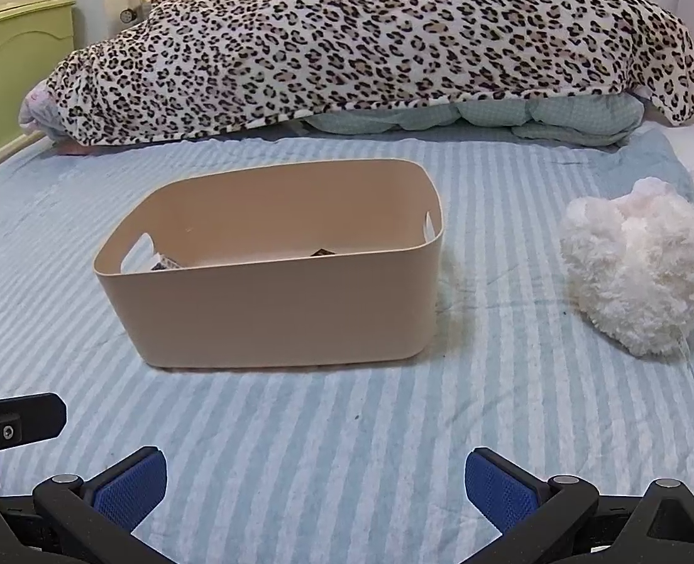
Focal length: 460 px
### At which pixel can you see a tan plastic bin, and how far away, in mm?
(x=275, y=304), 343 mm

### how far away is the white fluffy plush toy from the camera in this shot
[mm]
355 mm

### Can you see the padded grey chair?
No

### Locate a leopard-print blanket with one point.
(x=388, y=28)

